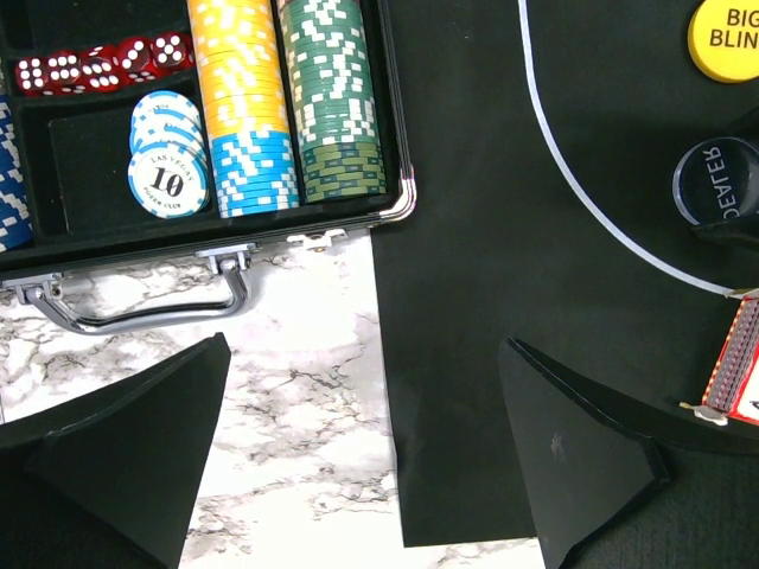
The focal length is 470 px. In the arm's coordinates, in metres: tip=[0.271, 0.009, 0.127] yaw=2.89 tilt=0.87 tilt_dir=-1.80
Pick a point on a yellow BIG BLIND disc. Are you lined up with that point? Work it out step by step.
Yellow BIG BLIND disc: pixel (724, 32)
Where the gripper would land if lowered vertically: (377, 321)
Gap right in the image ≈ 0.184 m
Gap up in the image ≈ 0.155 m
Image right, in the arm's axes = (cos(yaw), sin(yaw)) = (cos(2.89), sin(2.89)) = (-0.969, 0.249)
Image up, in the arm's axes = (-sin(yaw), cos(yaw)) = (-0.249, -0.969)
Move = gap right * image right + gap up * image up = 0.184 * (-0.969, 0.249) + 0.155 * (-0.249, -0.969) = (-0.217, -0.104) m
Target = tip + move = (0.271, 0.009) + (-0.217, -0.104) = (0.054, -0.095) m
Distance to move = sqrt((-0.217)^2 + (-0.104)^2) = 0.241 m
Lined up (within 0.02 m)? 0.241 >= 0.02, so no
